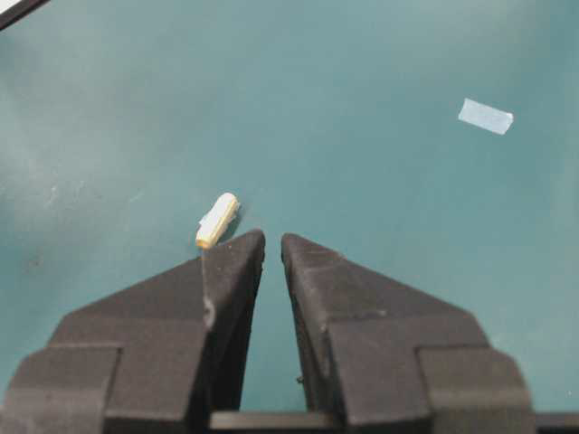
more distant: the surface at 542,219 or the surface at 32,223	surface at 542,219
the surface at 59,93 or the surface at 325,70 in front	surface at 59,93
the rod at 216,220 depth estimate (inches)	9.2
